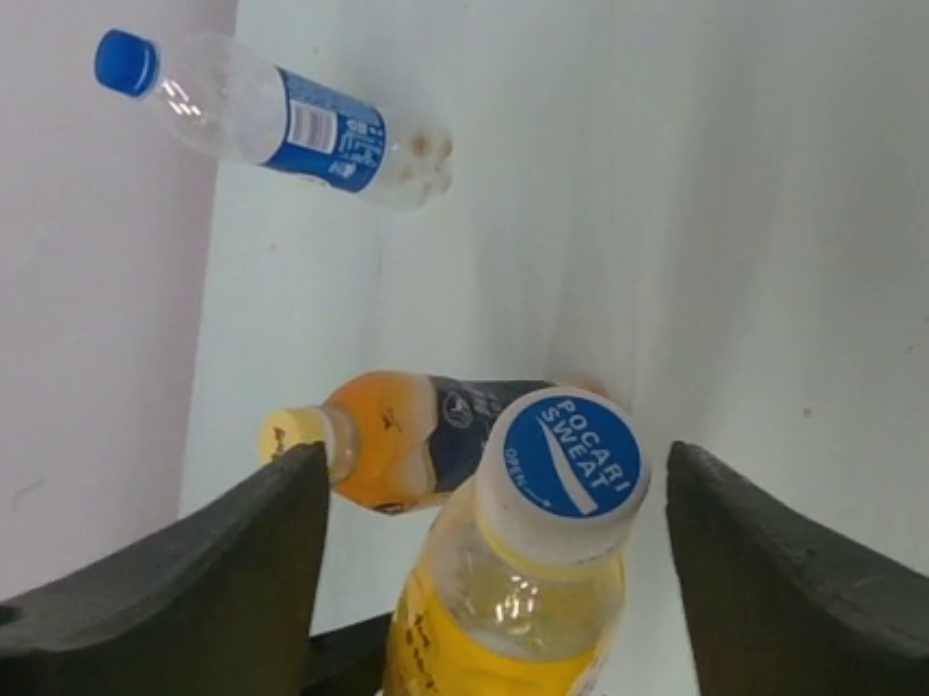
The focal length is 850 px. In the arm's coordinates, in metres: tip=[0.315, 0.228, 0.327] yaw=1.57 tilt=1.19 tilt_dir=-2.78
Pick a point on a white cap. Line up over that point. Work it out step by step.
White cap: pixel (562, 476)
Where the gripper would land: (516, 464)
Gap right in the image ≈ 0.006 m
Gap up in the image ≈ -0.002 m
Image right, in the arm's axes = (cos(yaw), sin(yaw)) = (cos(1.57), sin(1.57)) = (0.001, 1.000)
Image up, in the arm's axes = (-sin(yaw), cos(yaw)) = (-1.000, 0.001)
Move = gap right × image right + gap up × image up = 0.006 × (0.001, 1.000) + (-0.002) × (-1.000, 0.001) = (0.002, 0.006) m
Goal = tip + move = (0.315, 0.228) + (0.002, 0.006) = (0.317, 0.234) m
Distance to move = √(0.002² + 0.006²) = 0.006 m
Lined up before the move (within 0.02 m)? 0.006 < 0.02, so yes
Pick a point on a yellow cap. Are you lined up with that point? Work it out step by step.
Yellow cap: pixel (292, 429)
Where the gripper would land: (516, 464)
Gap right in the image ≈ -0.185 m
Gap up in the image ≈ 0.024 m
Image right, in the arm's axes = (cos(yaw), sin(yaw)) = (cos(1.57), sin(1.57)) = (0.001, 1.000)
Image up, in the arm's axes = (-sin(yaw), cos(yaw)) = (-1.000, 0.001)
Move = gap right × image right + gap up × image up = -0.185 × (0.001, 1.000) + 0.024 × (-1.000, 0.001) = (-0.024, -0.185) m
Goal = tip + move = (0.315, 0.228) + (-0.024, -0.185) = (0.291, 0.043) m
Distance to move = √((-0.024)² + (-0.185)²) = 0.187 m
Lined up (within 0.02 m)? 0.187 ≥ 0.02, so no
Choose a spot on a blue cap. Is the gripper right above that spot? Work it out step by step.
Blue cap: pixel (130, 59)
Where the gripper would land: (516, 464)
Gap right in the image ≈ -0.303 m
Gap up in the image ≈ 0.218 m
Image right, in the arm's axes = (cos(yaw), sin(yaw)) = (cos(1.57), sin(1.57)) = (0.001, 1.000)
Image up, in the arm's axes = (-sin(yaw), cos(yaw)) = (-1.000, 0.001)
Move = gap right × image right + gap up × image up = -0.303 × (0.001, 1.000) + 0.218 × (-1.000, 0.001) = (-0.218, -0.303) m
Goal = tip + move = (0.315, 0.228) + (-0.218, -0.303) = (0.097, -0.075) m
Distance to move = √((-0.218)² + (-0.303)²) = 0.373 m
Lined up (within 0.02 m)? 0.373 ≥ 0.02, so no
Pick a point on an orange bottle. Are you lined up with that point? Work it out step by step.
Orange bottle: pixel (402, 437)
Where the gripper would land: (516, 464)
Gap right in the image ≈ -0.173 m
Gap up in the image ≈ 0.023 m
Image right, in the arm's axes = (cos(yaw), sin(yaw)) = (cos(1.57), sin(1.57)) = (0.001, 1.000)
Image up, in the arm's axes = (-sin(yaw), cos(yaw)) = (-1.000, 0.001)
Move = gap right × image right + gap up × image up = -0.173 × (0.001, 1.000) + 0.023 × (-1.000, 0.001) = (-0.023, -0.173) m
Goal = tip + move = (0.315, 0.228) + (-0.023, -0.173) = (0.292, 0.055) m
Distance to move = √((-0.023)² + (-0.173)²) = 0.175 m
Lined up (within 0.02 m)? 0.175 ≥ 0.02, so no
